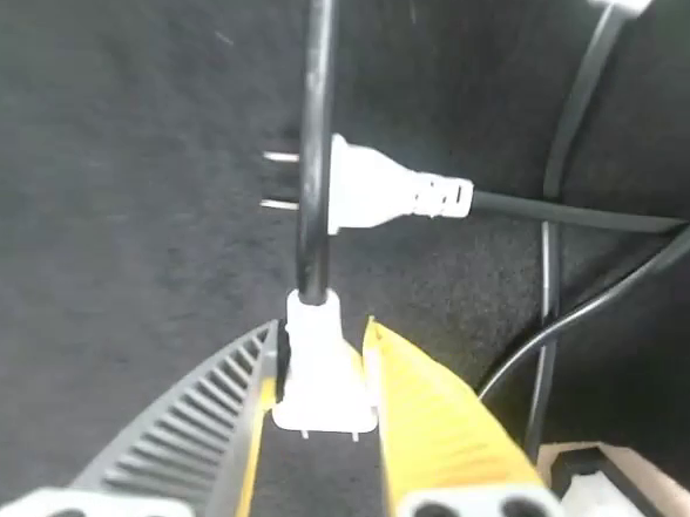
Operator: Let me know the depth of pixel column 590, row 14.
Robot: approx. 13 cm
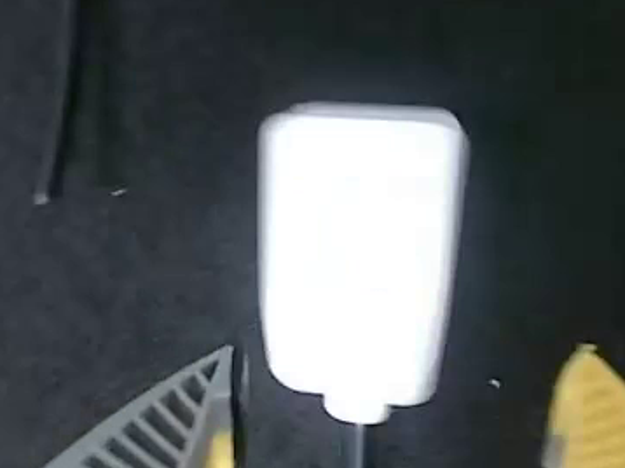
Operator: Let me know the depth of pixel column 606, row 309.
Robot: approx. 15 cm
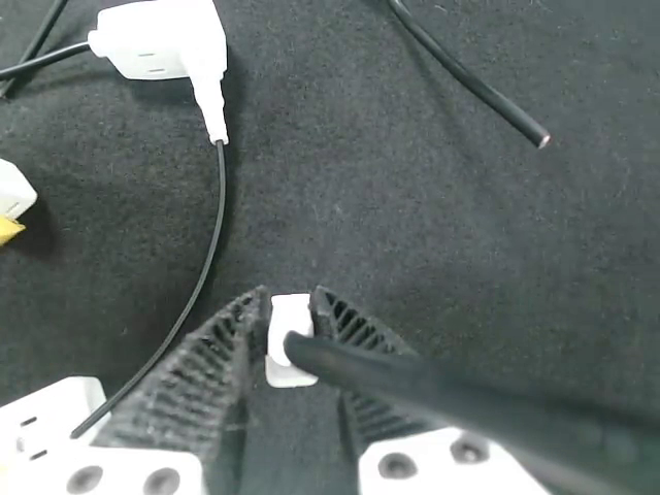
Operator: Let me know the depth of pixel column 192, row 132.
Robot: approx. 21 cm
